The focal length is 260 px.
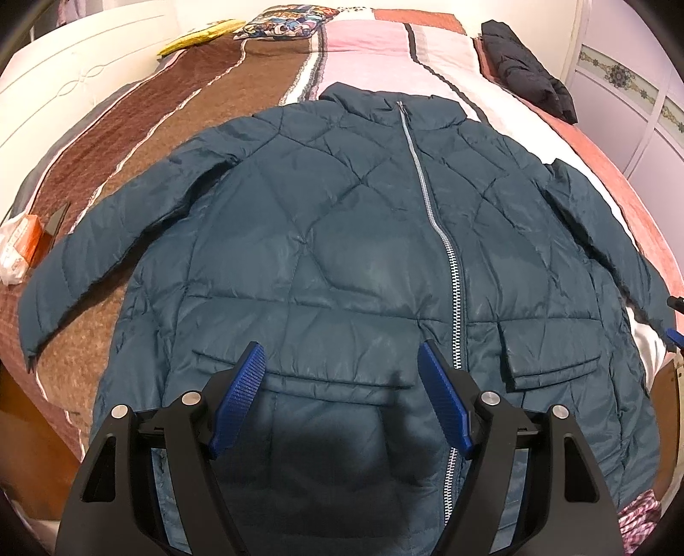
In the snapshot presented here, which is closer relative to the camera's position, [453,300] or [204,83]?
[453,300]

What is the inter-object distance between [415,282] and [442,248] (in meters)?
0.041

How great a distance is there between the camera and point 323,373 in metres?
0.135

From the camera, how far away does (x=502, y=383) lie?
142mm

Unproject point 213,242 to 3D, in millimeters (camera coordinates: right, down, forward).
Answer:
(-94, -29, 184)

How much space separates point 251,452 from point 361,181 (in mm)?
230

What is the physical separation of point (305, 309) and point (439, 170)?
0.211 m

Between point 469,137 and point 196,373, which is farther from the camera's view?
point 469,137

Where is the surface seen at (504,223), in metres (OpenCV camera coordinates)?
(0.155, -0.055, 0.210)

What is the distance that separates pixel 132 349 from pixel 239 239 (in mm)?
115

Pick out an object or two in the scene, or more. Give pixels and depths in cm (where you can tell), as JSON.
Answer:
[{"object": "dark garment", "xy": [529, 81]}, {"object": "patchwork bedspread", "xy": [178, 140]}, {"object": "zipper", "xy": [431, 214], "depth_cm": 21.3}]

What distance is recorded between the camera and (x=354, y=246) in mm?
177

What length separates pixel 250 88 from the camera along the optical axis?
18.30 inches

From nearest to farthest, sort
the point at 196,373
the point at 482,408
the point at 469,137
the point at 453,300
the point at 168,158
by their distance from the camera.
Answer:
the point at 482,408, the point at 196,373, the point at 453,300, the point at 168,158, the point at 469,137

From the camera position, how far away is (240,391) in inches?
3.31

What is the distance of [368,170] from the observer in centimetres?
24.4

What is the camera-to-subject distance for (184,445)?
50mm

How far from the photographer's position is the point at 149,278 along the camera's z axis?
0.174 metres
